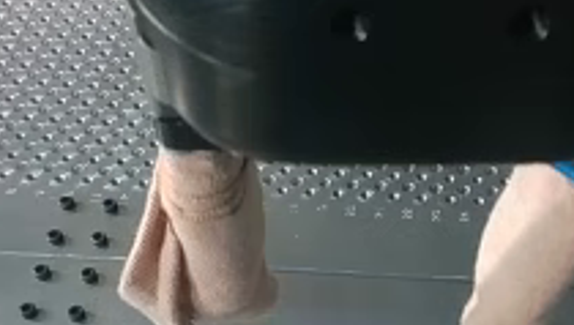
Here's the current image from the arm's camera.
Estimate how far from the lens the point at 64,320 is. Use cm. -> It's roughly 52.1 cm from the lens.
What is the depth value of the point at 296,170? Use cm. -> 60.5 cm.
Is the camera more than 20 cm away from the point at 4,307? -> Yes.
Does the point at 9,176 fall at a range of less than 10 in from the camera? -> No.
